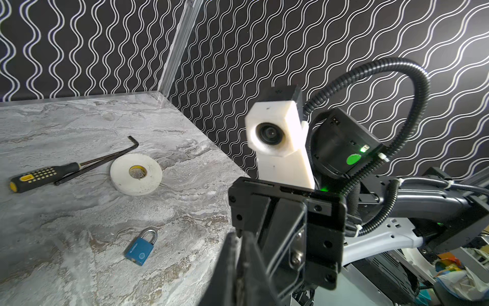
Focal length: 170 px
With sorted(objs, key=lambda o: o.x), would the white tape roll appear after or before a detection at the image's centre column? Return JSON.

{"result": "before"}

After a vertical cut through the gripper's center, which piece, left or right, should I keep to hold on to the white tape roll? Return JSON.

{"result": "left"}

Which way should the blue padlock slide to get farther from the centre of the photo, left or right? Return JSON.

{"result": "left"}

In the camera view, is neither 'the gripper is left of the blue padlock' nor 'the blue padlock is right of the gripper' false? Return JSON.

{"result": "no"}

If you spun the picture half a turn, which of the blue padlock or the white tape roll would sit higher in the frame? Return JSON.

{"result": "the blue padlock"}

